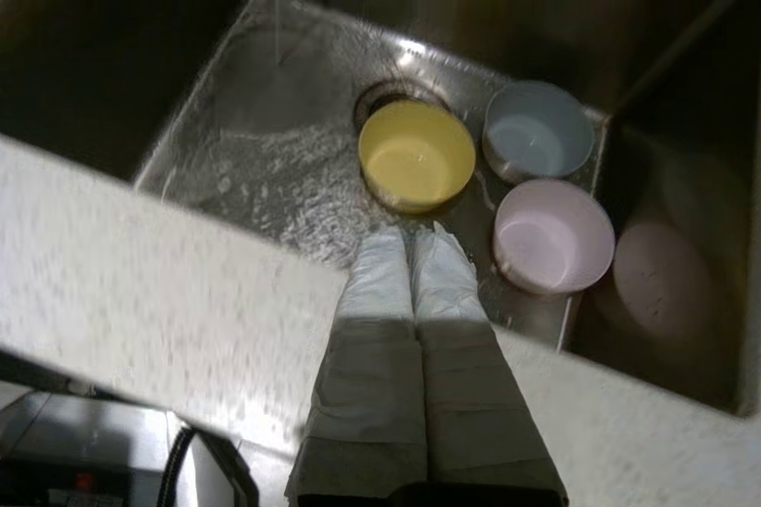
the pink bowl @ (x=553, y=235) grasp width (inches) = 4.1
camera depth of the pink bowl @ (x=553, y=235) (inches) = 18.2
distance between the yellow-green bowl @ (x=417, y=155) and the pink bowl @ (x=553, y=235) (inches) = 6.0
